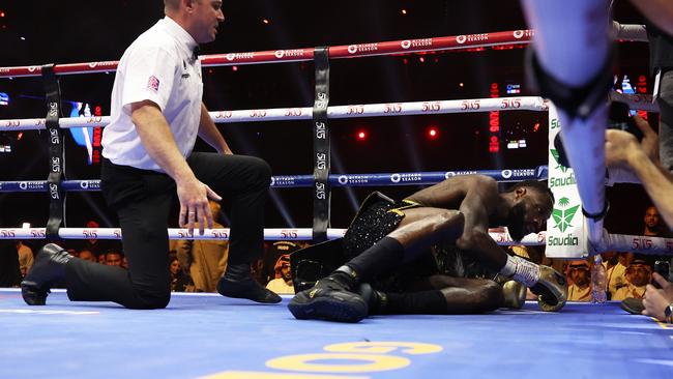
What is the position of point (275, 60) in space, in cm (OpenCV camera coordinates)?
(-27, -56, 305)

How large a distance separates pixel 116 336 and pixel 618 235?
180 cm

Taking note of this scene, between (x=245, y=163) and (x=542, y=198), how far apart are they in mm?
1016

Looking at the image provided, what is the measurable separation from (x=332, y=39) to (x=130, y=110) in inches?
295

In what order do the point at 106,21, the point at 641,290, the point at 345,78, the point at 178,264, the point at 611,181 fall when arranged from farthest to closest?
the point at 345,78
the point at 106,21
the point at 178,264
the point at 641,290
the point at 611,181

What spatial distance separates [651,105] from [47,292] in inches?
82.7

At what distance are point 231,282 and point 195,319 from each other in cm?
63

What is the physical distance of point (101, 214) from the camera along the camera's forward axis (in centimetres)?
998

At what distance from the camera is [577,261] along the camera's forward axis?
4.59 m

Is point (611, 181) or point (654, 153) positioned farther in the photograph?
point (611, 181)

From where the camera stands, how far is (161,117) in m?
2.04

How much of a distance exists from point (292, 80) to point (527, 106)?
7509mm

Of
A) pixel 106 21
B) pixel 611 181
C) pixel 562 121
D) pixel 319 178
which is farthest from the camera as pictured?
pixel 106 21

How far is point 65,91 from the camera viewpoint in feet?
31.2

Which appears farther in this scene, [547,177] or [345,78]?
[345,78]

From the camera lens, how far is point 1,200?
33.3ft

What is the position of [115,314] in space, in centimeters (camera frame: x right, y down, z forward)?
(-57, 32, 179)

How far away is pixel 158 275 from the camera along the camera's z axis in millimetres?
2072

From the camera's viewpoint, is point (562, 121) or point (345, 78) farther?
point (345, 78)

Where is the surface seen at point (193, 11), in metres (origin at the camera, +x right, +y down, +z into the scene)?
(-0.47, -0.59, 2.30)

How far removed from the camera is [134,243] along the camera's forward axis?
211cm

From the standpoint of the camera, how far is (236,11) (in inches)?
350

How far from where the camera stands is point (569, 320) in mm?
1788
